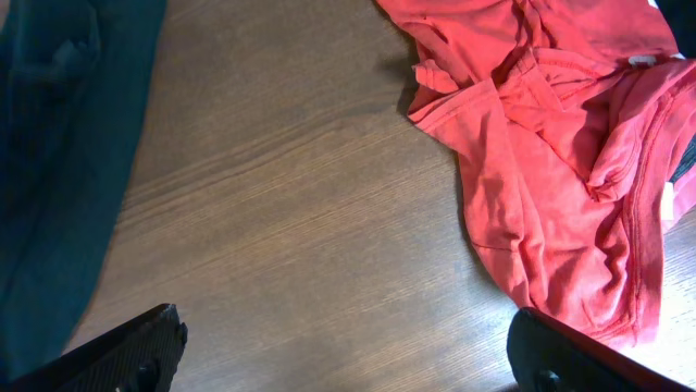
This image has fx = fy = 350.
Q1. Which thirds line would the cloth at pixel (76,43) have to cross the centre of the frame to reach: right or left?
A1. right

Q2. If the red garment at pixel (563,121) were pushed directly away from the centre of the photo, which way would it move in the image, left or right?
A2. right

